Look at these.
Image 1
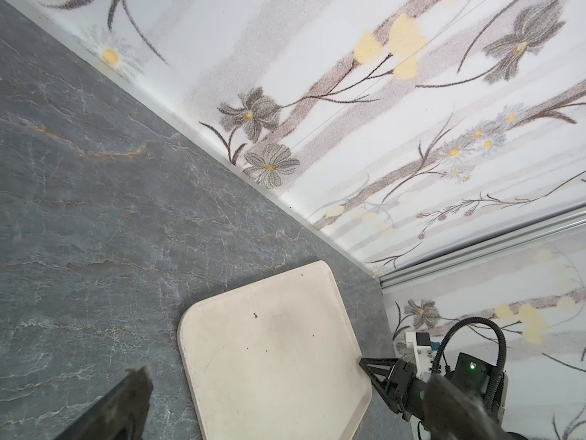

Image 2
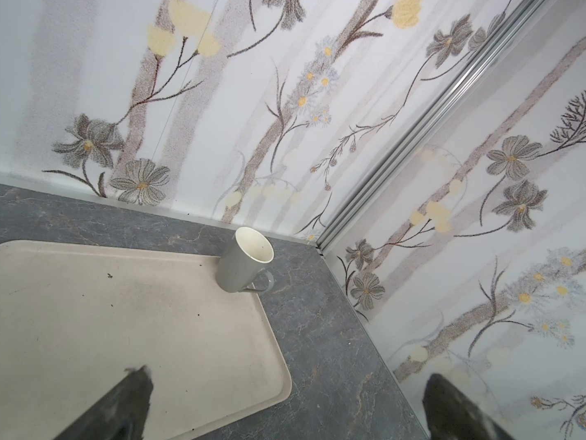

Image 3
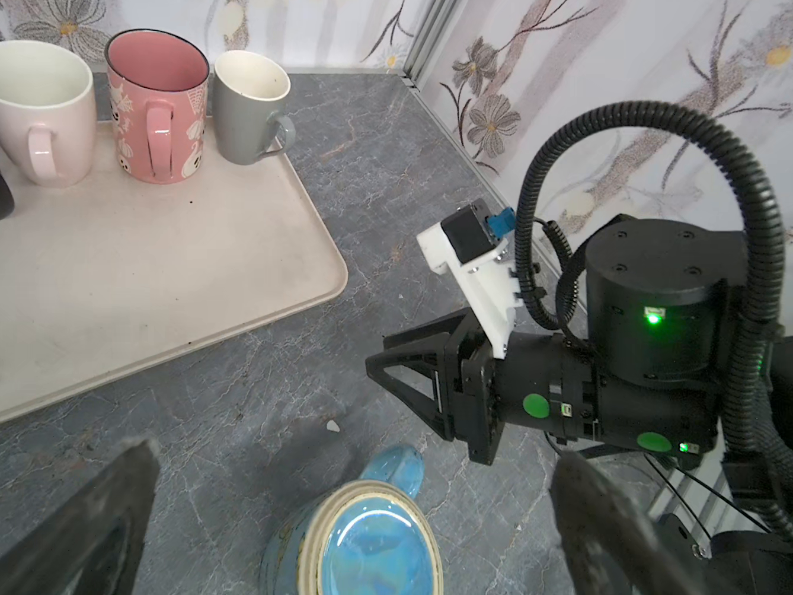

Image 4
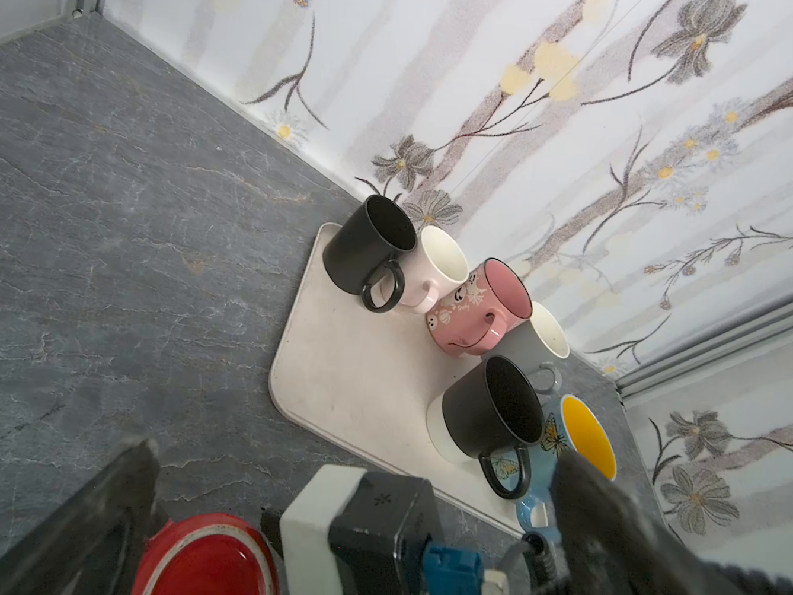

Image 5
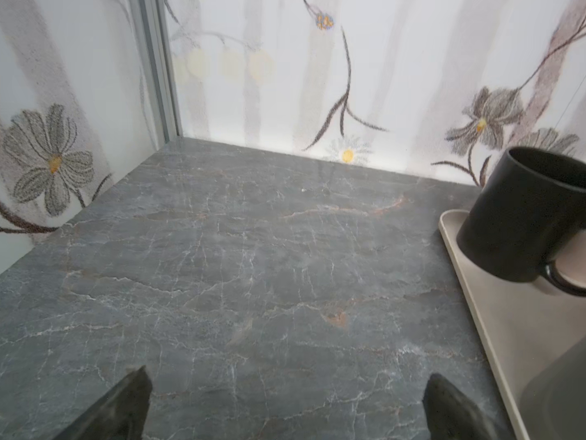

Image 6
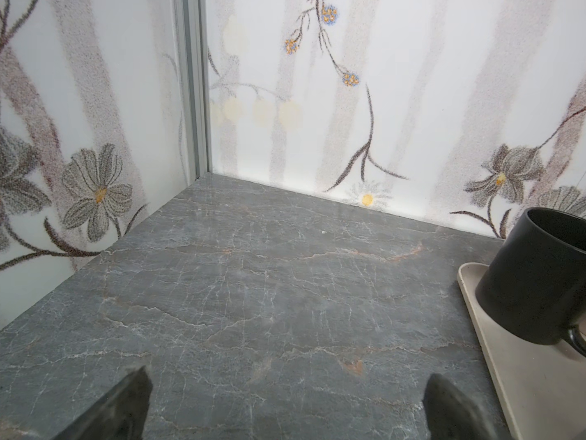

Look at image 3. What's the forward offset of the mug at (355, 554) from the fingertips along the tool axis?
Around 5.6 cm to go.
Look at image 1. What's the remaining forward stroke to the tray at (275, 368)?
20.2 cm ahead.
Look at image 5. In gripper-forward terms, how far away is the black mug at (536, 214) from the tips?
The black mug at (536, 214) is 14.5 cm ahead.
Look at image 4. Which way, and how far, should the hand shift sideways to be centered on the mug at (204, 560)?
Approximately 7.7 cm left.
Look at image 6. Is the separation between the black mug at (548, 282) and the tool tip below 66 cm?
yep
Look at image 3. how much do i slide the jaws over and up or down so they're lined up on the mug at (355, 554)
Move the gripper 0.3 cm right and 14.3 cm down.
